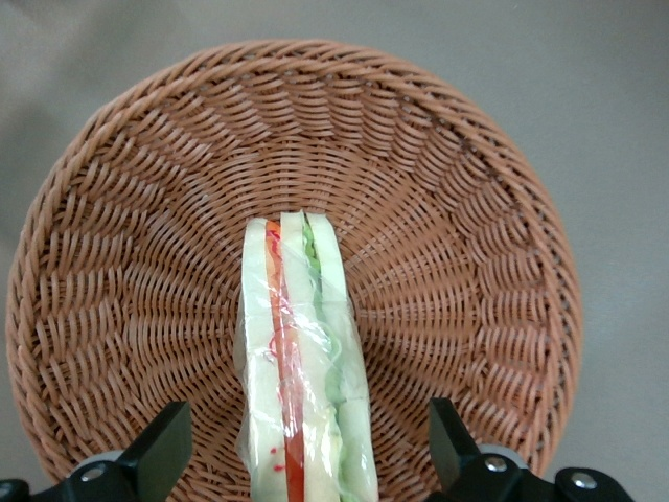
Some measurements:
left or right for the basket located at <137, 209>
That's left.
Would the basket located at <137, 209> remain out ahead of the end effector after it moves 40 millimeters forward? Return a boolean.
True
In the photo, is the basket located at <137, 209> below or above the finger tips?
The basket located at <137, 209> appears above the finger tips in the photo.
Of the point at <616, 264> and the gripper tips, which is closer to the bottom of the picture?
The gripper tips are closer to the bottom edge than the point at <616, 264>.
